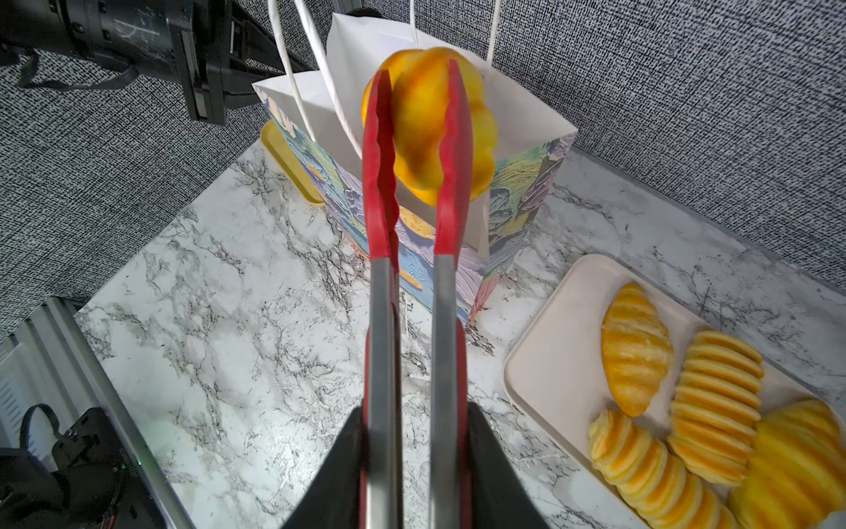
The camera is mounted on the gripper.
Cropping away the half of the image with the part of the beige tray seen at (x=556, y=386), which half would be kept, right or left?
left
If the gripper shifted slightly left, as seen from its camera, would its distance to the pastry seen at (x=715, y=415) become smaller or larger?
larger
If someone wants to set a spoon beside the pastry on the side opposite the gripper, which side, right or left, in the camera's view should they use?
right
